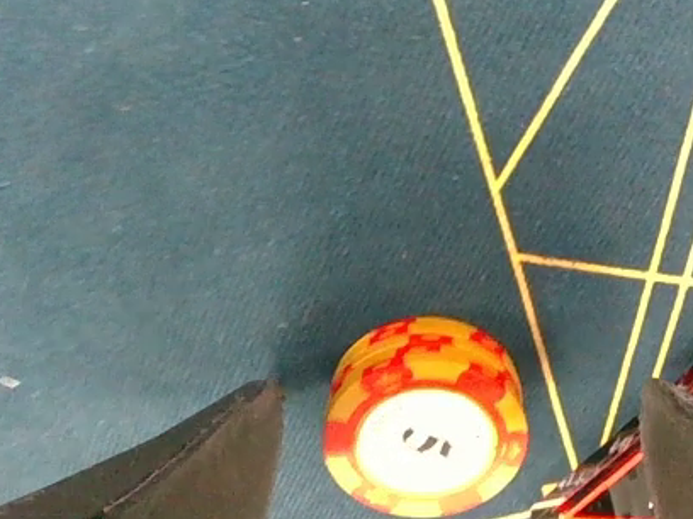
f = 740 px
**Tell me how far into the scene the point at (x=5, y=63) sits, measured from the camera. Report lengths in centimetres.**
Somewhere near 13.1 cm.

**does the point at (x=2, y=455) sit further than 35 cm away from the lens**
No.

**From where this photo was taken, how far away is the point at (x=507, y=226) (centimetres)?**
13.6 cm.

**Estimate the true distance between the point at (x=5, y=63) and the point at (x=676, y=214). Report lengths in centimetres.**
Somewhere around 11.8 cm.

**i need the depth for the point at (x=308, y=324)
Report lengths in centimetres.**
15.0 cm or so.

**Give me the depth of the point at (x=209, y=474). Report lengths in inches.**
Roughly 4.5 in.

